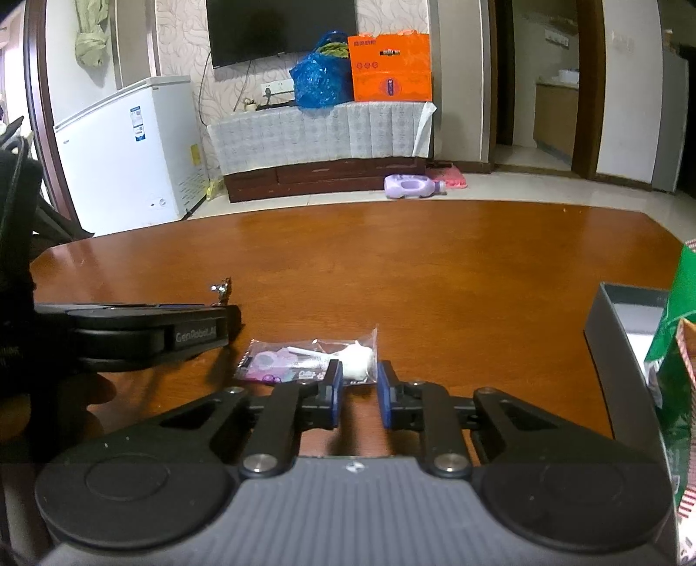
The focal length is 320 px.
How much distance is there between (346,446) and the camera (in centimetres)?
15.5

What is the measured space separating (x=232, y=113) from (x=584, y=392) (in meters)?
2.462

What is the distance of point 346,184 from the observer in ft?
6.065

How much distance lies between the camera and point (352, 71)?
4.848 ft

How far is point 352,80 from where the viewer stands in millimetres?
1556

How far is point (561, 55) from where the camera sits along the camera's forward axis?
2.439m

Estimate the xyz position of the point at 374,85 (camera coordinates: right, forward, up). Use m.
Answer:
(0.118, 1.502, 1.119)

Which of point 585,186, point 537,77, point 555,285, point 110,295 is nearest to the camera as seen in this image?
point 555,285

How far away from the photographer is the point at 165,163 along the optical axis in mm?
1534

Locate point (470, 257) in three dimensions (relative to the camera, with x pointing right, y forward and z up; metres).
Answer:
(0.110, 0.290, 0.032)

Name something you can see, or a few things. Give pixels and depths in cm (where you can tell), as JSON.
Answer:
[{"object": "green snack bag", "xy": [674, 348]}, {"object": "grey open box", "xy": [627, 343], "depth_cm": 12.9}]

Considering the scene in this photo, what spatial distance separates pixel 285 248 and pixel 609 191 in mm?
2852

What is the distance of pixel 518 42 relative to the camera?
97.57 inches

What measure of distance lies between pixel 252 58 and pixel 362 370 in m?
2.314

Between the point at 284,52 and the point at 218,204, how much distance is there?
113.4 cm

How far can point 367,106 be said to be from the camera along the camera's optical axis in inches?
60.87

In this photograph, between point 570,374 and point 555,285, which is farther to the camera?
point 555,285

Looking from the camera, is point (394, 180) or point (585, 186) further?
point (585, 186)
